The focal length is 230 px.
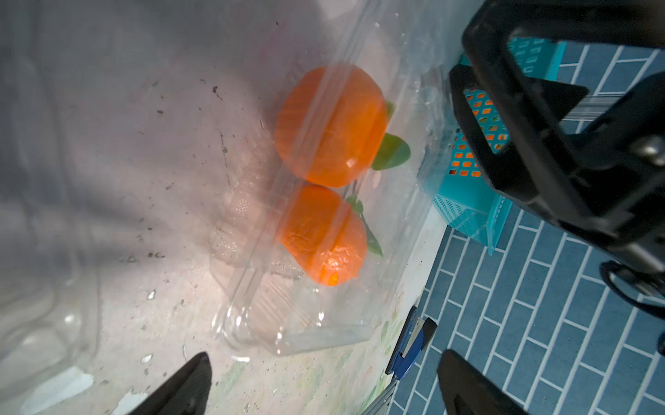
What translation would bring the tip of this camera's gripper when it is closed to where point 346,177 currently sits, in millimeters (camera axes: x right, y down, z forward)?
(12, -74, 41)

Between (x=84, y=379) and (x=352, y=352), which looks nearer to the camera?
(x=84, y=379)

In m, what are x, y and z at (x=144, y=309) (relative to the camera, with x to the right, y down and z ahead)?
(-0.093, 0.042, 0.119)

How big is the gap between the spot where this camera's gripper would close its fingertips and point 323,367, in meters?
0.232

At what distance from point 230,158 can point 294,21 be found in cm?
8.4

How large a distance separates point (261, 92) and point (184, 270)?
103mm

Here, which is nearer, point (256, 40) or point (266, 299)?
point (256, 40)

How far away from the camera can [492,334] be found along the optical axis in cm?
56.2

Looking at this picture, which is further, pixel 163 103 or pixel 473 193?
pixel 473 193

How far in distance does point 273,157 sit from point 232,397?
0.586ft

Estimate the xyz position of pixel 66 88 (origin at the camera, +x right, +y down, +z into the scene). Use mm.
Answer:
(-90, -43, 81)

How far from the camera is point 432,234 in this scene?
52.2cm

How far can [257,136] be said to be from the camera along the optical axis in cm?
13.8

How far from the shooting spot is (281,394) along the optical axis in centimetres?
23.8

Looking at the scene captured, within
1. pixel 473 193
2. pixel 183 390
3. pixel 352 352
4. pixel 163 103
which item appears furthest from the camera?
pixel 352 352

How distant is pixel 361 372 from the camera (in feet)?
1.363

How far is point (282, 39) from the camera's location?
0.134m

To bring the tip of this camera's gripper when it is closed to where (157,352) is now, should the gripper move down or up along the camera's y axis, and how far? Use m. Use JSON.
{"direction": "down", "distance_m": 0.019}

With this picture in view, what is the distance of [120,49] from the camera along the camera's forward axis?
88 mm

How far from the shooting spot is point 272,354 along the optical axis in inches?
8.23

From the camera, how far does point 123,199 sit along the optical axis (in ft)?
0.331

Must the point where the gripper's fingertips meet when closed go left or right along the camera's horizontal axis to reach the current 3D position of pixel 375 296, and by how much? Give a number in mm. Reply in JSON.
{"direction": "right", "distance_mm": 77}

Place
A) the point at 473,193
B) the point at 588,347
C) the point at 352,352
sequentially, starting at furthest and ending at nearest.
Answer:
the point at 588,347 → the point at 352,352 → the point at 473,193

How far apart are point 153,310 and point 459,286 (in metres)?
0.678

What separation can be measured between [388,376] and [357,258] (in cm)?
58.3

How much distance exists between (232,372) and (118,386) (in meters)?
0.074

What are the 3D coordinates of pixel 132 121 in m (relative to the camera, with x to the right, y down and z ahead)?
(-0.080, -0.039, 0.096)
